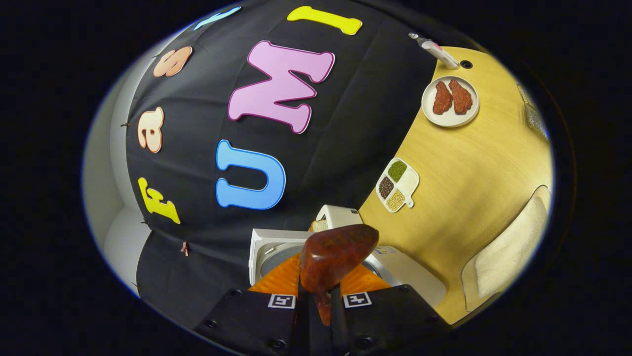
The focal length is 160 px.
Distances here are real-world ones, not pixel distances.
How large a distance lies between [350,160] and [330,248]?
55.6cm

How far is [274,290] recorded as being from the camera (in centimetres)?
7.2

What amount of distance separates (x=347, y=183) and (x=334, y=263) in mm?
590

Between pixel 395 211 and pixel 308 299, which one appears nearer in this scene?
pixel 308 299

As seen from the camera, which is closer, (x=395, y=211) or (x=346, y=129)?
(x=395, y=211)

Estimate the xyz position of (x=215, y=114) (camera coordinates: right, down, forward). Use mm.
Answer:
(-369, -276, 430)

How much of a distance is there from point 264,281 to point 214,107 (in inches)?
23.81

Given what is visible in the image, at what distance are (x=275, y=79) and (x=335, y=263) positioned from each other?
0.566 meters

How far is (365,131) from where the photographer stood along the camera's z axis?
0.541 metres

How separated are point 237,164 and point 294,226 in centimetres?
41.1

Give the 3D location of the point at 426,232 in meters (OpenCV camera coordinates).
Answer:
(0.293, 0.152, 0.329)

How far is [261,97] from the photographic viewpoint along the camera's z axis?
1.416 ft

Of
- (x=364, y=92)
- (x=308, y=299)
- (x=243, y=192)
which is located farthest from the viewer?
(x=243, y=192)

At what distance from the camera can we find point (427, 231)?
328 mm

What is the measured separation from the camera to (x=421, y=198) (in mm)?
382

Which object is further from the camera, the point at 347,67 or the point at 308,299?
the point at 347,67

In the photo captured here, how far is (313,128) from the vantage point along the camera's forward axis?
51.8 cm

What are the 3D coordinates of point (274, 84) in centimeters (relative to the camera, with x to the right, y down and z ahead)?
(-14.3, -36.7, 41.5)

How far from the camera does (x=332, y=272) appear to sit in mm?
72

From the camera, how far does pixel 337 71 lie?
414 mm

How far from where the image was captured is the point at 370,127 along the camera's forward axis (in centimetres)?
53.4

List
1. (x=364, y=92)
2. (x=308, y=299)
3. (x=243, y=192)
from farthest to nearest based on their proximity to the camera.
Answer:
(x=243, y=192) > (x=364, y=92) > (x=308, y=299)

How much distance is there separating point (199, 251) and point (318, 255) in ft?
3.534
